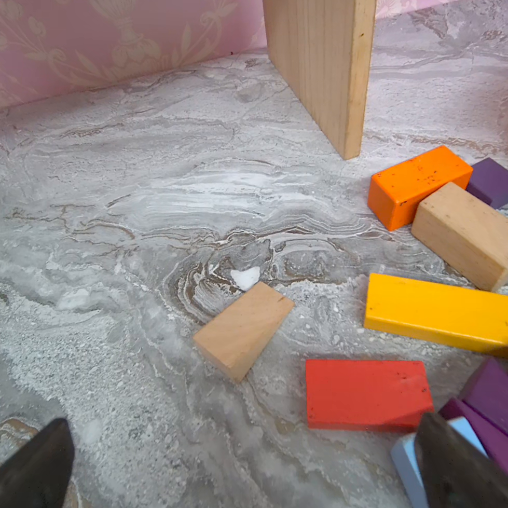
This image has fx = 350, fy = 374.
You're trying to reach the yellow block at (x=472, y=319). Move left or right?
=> right
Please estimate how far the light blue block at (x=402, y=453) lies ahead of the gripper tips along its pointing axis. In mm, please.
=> ~32 millimetres
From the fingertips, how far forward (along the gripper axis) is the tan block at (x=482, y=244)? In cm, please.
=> ~11.1 centimetres
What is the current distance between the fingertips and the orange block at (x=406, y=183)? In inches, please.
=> ~7.6 inches
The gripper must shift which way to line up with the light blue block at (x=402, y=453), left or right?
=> right
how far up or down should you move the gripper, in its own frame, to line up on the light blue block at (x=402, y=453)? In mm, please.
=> down by 60 millimetres
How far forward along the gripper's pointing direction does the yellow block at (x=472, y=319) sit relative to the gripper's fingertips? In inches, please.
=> ~3.4 inches
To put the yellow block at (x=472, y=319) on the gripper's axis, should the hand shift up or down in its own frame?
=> down
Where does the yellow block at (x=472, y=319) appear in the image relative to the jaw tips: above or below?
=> above
